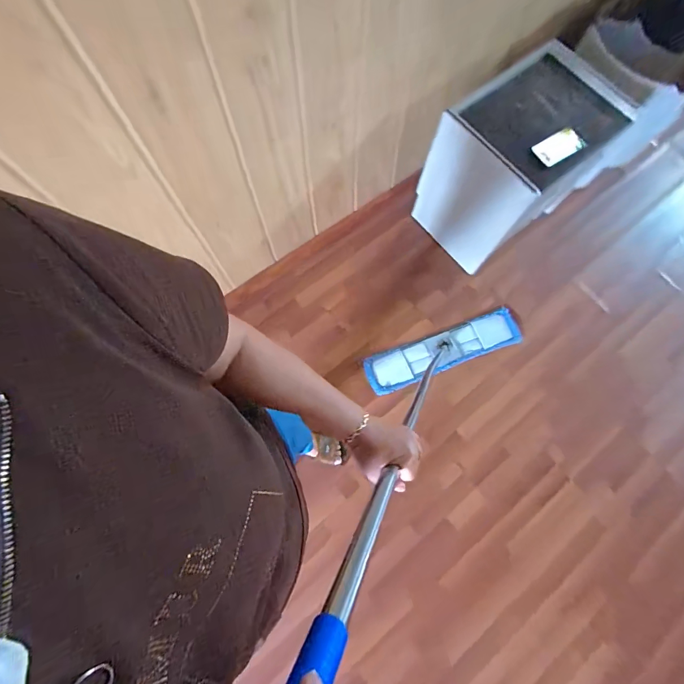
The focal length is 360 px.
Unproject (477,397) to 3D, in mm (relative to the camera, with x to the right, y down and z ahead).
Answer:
(500, 204, 1313)

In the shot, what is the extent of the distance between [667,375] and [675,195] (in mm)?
816

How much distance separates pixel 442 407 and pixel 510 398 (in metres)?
0.248

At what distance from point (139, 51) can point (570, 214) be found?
59.90 inches

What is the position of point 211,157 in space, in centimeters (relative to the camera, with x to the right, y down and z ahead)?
(-36.8, -51.7, 99.9)

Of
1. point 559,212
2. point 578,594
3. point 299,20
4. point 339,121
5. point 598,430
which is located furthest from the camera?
point 559,212

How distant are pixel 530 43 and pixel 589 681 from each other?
6.956 feet

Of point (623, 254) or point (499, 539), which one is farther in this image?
point (623, 254)

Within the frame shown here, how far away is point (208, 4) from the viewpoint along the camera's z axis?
2.217ft

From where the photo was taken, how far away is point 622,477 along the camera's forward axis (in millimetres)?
1251

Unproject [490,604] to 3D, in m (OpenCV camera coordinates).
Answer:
(0.454, 0.798, 1.082)

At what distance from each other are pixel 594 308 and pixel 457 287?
0.539m

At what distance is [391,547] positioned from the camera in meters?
1.172

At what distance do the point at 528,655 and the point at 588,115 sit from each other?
5.392 feet

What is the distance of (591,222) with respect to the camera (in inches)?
56.80

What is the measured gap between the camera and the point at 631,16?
1557 mm

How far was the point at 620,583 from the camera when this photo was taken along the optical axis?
3.624 ft

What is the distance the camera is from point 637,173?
1.492 metres

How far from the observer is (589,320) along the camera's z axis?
138.0 centimetres

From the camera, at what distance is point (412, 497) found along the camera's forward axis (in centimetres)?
121.6

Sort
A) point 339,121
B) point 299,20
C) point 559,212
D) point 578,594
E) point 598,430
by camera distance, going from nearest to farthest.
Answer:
point 299,20 < point 339,121 < point 578,594 < point 598,430 < point 559,212

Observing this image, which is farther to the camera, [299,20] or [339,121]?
[339,121]
